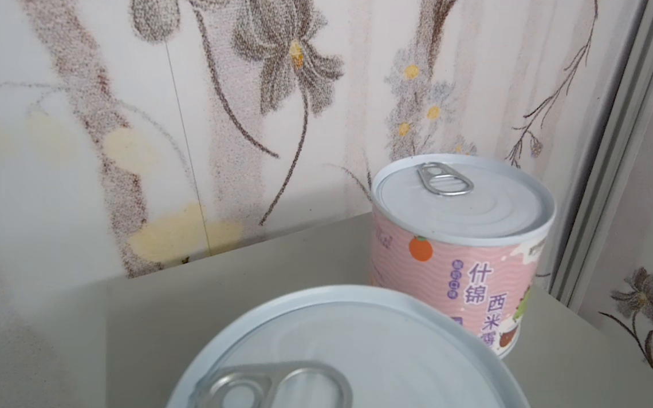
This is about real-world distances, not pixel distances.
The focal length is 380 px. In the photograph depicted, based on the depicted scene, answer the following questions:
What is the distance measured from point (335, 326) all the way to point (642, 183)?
67.4 centimetres

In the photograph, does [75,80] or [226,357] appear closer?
[226,357]

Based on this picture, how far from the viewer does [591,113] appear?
569mm

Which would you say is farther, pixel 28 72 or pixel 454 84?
pixel 454 84

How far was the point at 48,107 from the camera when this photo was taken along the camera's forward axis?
25.7 centimetres

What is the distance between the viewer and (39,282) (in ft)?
0.95

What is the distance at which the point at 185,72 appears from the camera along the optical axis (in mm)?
288

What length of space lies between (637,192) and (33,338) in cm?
76.6

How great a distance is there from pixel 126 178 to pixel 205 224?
0.07 m

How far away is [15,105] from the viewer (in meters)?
0.25

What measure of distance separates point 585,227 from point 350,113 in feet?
1.68

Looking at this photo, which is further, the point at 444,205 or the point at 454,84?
the point at 454,84

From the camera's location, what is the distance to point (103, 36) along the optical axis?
258mm

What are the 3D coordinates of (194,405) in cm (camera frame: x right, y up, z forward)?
(-2.7, -3.9, 7.8)

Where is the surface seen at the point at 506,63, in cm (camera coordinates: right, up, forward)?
(21.0, 15.0, 44.5)

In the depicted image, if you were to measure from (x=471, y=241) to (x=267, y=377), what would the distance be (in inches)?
3.18

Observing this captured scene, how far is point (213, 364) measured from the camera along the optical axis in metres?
0.09

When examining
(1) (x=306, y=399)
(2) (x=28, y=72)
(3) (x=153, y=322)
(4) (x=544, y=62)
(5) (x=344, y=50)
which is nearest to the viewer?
(1) (x=306, y=399)

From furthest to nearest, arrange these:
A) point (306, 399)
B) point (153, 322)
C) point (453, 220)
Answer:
1. point (153, 322)
2. point (453, 220)
3. point (306, 399)

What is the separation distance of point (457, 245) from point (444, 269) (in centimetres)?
1.1

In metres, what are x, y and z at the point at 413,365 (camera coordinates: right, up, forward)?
(0.021, -0.035, 0.086)

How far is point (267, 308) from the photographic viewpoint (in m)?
0.10

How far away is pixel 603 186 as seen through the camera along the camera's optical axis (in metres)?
0.60
